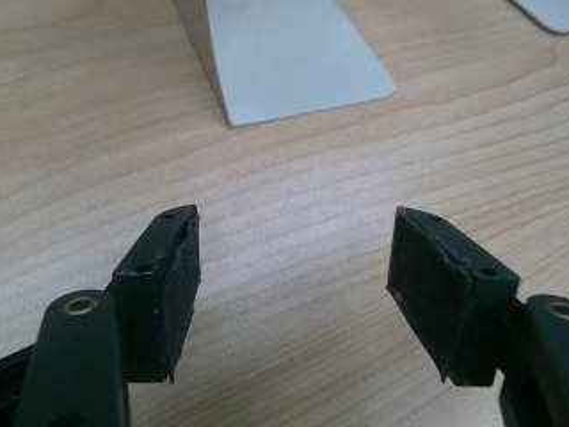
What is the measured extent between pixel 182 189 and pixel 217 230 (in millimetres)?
21

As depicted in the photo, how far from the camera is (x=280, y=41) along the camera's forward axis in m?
0.187

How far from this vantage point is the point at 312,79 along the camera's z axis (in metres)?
0.177

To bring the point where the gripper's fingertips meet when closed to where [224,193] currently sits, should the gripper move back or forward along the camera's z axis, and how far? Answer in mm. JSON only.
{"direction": "forward", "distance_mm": 26}

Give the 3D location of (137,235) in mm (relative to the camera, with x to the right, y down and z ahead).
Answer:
(-49, 7, 125)

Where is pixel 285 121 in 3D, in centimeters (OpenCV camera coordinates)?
(0.0, -3.8, 16.2)

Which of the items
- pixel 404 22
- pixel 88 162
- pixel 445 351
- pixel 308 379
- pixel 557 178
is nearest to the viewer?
pixel 445 351

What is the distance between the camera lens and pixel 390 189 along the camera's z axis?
0.503 ft

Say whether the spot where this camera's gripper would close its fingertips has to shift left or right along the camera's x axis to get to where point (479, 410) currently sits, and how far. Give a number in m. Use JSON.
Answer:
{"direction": "right", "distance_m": 0.055}

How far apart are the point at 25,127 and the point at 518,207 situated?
19.5 cm

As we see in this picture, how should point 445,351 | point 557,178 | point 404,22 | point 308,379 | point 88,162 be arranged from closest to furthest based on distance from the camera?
point 445,351, point 308,379, point 88,162, point 557,178, point 404,22

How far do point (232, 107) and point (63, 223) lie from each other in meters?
0.080

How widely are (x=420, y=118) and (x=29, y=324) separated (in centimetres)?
17.0

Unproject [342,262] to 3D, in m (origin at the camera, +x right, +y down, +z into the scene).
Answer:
(0.019, 0.017, 0.133)

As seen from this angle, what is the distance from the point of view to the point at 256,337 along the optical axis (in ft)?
0.378

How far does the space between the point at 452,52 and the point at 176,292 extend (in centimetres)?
19.8

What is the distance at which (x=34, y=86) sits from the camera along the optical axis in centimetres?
14.8

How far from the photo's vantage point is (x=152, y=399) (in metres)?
0.102

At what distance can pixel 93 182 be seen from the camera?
131 millimetres

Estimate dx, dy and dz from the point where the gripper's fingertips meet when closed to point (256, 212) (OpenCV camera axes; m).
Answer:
(-0.012, -0.007, 0.024)

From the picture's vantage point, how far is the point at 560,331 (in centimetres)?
6.2

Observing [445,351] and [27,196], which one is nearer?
[445,351]

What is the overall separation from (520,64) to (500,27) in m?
0.032

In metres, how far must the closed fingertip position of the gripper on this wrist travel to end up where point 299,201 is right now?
0.032

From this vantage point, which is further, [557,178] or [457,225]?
[557,178]

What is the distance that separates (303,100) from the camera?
0.555 feet

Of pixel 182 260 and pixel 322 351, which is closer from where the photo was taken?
pixel 182 260
